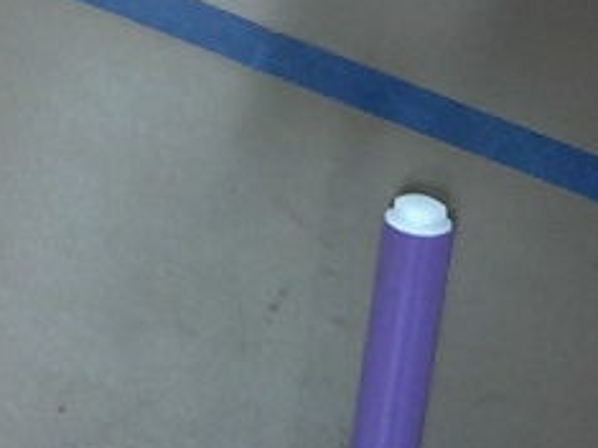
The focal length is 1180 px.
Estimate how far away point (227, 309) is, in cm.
27.7
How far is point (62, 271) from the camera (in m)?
0.276
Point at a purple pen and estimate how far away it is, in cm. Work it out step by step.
Location: (416, 245)
Opposite edges: (354, 427), (420, 437)
Apparent size = √((420 - 354)² + (437 - 427)²) = 67 px
Real size ≈ 1.5 cm
Distance = focal length · real size / apparent size = 1180 · 1.5 / 67 = 26.4 cm
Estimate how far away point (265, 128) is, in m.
0.270
